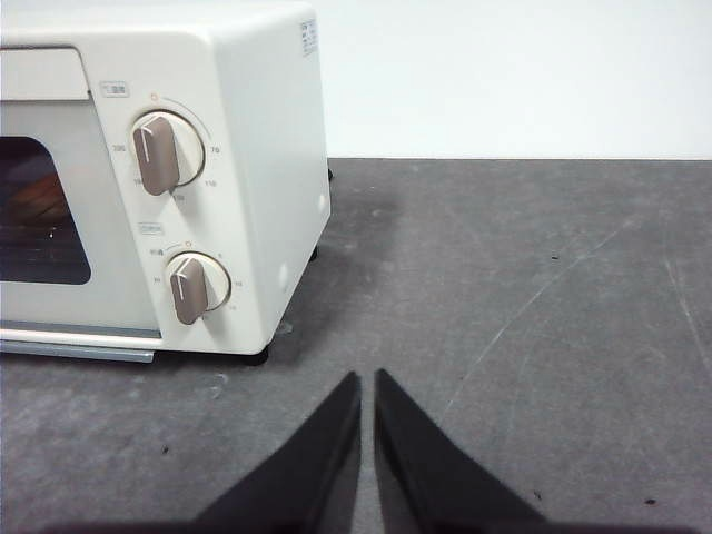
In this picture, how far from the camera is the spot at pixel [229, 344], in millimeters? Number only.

300

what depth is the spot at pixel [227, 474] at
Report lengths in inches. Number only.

10.4

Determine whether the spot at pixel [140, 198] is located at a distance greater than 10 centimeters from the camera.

Yes

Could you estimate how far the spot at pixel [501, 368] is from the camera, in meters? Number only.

0.329

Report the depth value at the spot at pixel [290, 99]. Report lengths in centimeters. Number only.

32.8

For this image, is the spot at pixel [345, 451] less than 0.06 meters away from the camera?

No

